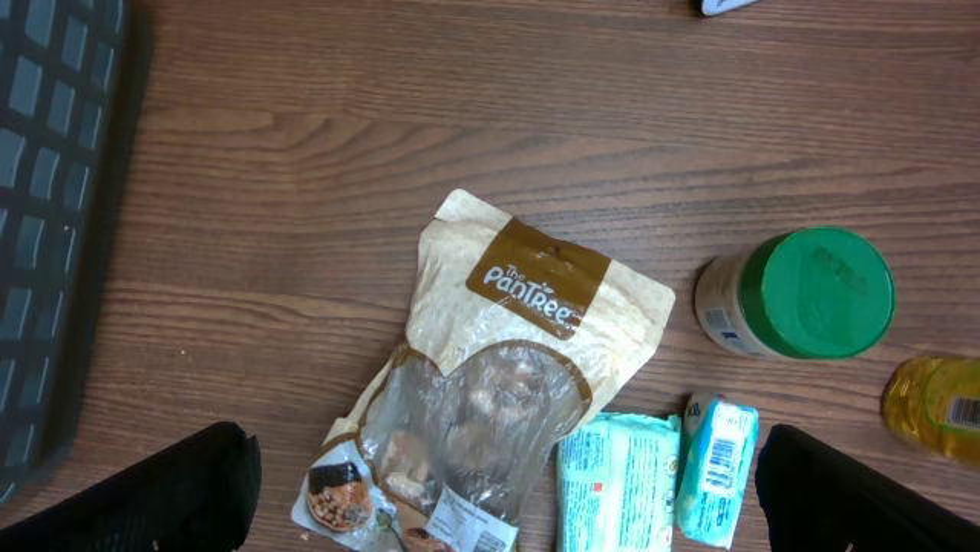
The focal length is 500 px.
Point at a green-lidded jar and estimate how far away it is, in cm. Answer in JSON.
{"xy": [793, 298], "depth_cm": 24.1}
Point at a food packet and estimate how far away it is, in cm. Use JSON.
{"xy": [617, 454], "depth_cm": 28.8}
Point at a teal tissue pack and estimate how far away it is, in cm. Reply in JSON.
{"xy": [720, 422], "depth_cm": 26.8}
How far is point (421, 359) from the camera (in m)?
0.284
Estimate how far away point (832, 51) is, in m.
0.346
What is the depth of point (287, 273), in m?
0.327
